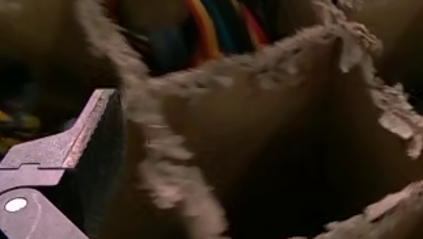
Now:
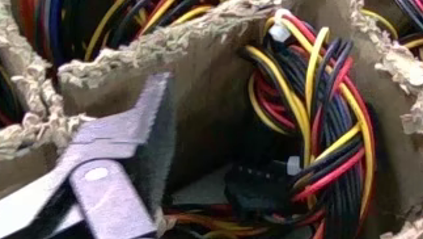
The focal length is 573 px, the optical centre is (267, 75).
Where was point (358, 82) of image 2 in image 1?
out of view
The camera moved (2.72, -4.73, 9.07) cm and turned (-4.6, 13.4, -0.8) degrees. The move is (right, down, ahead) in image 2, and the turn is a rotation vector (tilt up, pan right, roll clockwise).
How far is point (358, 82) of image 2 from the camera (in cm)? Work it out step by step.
Match in image 1: out of view, so can't triangulate
Depth: about 16.8 cm
